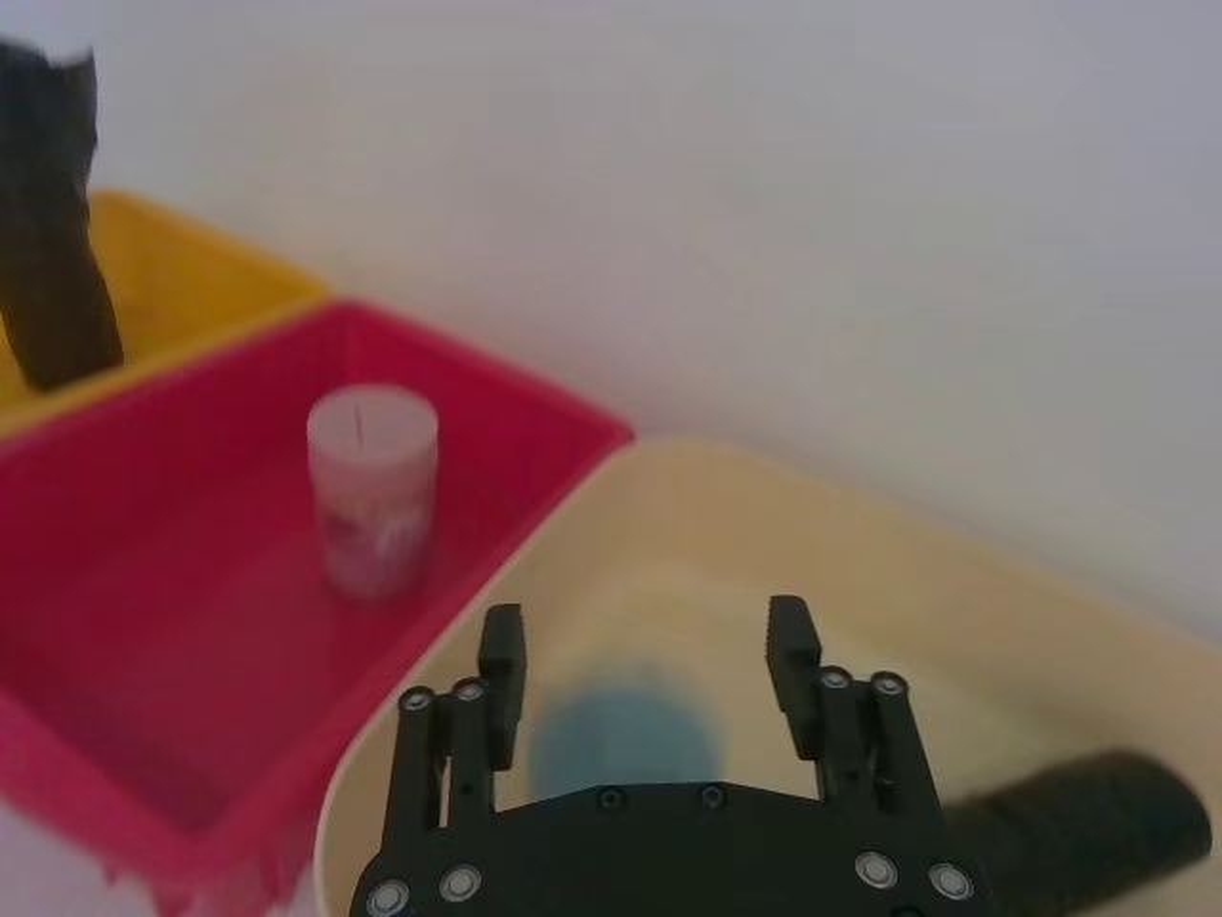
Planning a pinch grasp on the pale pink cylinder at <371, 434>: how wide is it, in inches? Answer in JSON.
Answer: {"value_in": 1.7}
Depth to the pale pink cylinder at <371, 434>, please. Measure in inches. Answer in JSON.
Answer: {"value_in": 11.5}
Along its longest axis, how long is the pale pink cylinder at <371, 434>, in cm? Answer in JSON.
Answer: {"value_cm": 9.2}
